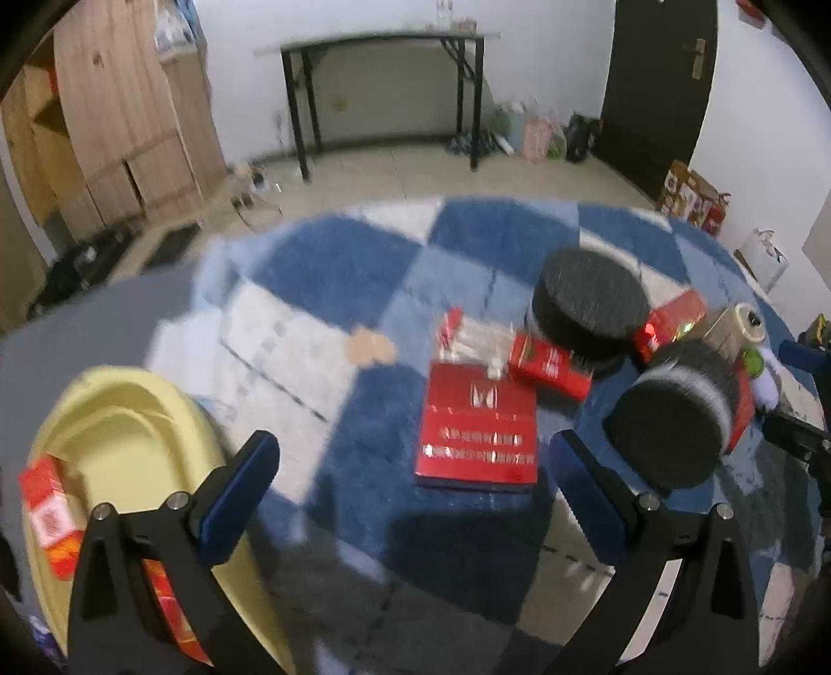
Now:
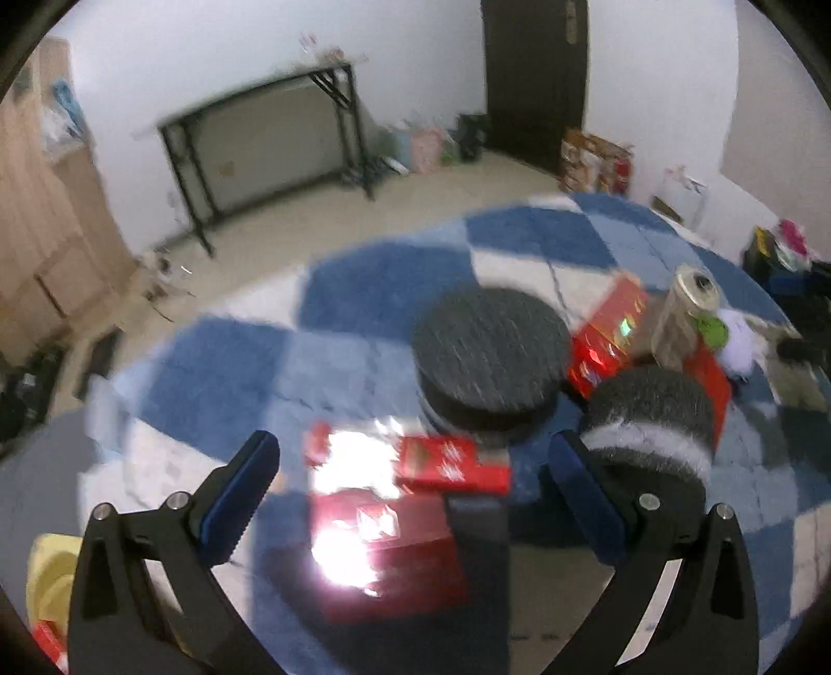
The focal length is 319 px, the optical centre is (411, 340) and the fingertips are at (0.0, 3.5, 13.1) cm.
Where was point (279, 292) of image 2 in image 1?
[413, 212]
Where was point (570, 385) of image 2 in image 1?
[636, 348]
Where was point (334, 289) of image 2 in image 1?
[463, 223]
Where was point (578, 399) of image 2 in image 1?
[638, 363]
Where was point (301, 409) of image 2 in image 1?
[422, 304]
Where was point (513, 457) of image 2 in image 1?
[591, 381]
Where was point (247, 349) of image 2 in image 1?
[377, 248]
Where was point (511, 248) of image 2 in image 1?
[611, 239]
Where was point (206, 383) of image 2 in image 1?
[332, 264]
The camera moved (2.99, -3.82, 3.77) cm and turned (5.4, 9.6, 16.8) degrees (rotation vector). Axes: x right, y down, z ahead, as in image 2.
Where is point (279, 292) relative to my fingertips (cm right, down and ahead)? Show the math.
In image 1: (413, 212)
Lens distortion: too large to triangulate
Estimated depth ~ 21.8 cm
Right of the camera ~ -9.7 cm
Down from the camera ~ -3.5 cm
Offset = (right, down, depth) - fingertips = (-9.7, -3.5, 21.8) - (0.0, 3.5, 13.1) = (-9.7, -7.0, 8.7) cm
Is that point where the fingertips would close? no
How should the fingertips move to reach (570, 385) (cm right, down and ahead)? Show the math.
In image 1: (636, 348)
Lens distortion: too large to triangulate
Estimated depth ~ 16.2 cm
Right of the camera ~ 8.9 cm
Down from the camera ~ 2.5 cm
Offset = (right, down, depth) - fingertips = (8.9, 2.5, 16.2) - (0.0, 3.5, 13.1) = (8.9, -1.0, 3.1) cm
Is that point where the fingertips would close? no
